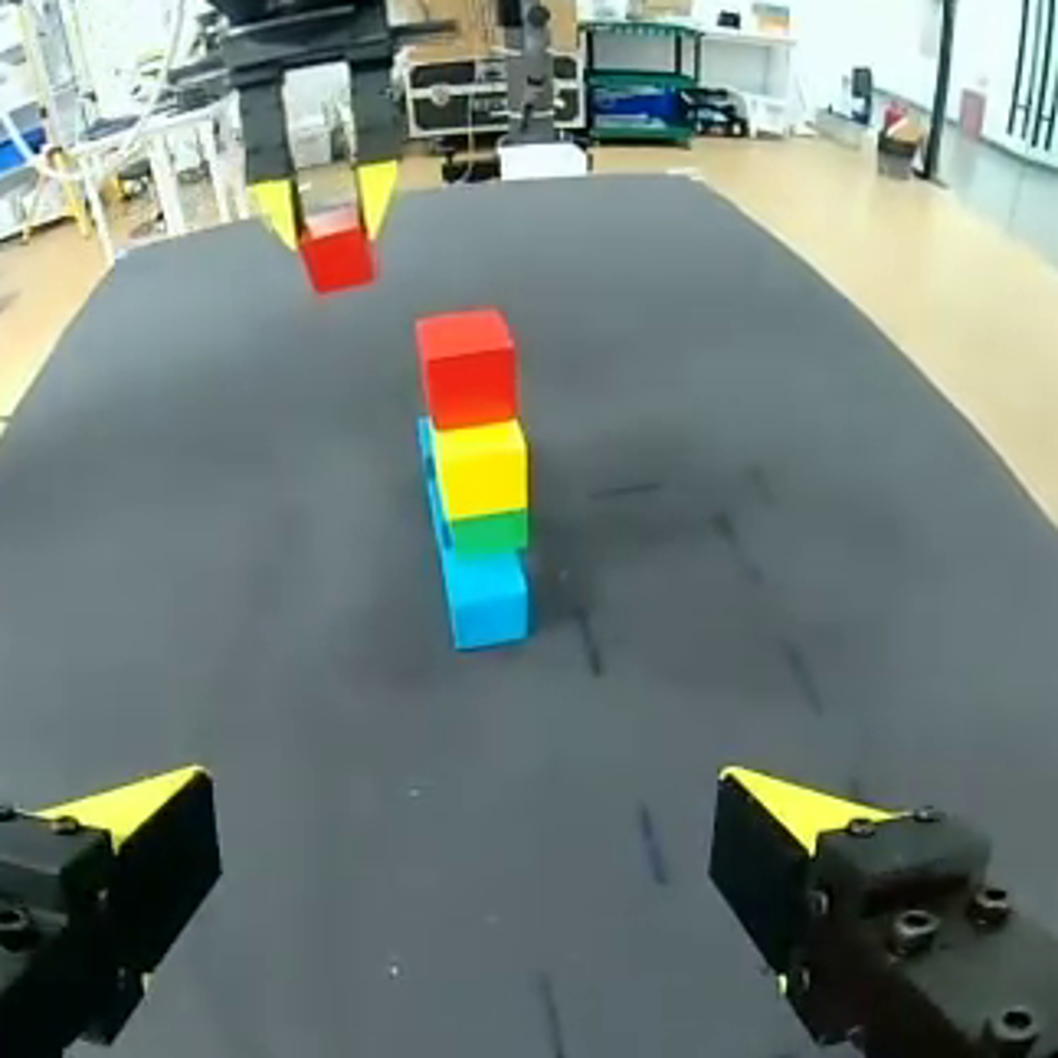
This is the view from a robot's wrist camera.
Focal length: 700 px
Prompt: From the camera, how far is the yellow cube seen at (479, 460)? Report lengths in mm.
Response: Estimated at 234 millimeters.

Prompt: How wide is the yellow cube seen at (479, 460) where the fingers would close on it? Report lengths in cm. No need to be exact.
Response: About 3 centimeters.

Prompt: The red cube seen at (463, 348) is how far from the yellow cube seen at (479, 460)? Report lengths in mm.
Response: About 38 millimeters apart.

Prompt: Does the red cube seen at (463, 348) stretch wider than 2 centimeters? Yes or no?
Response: Yes

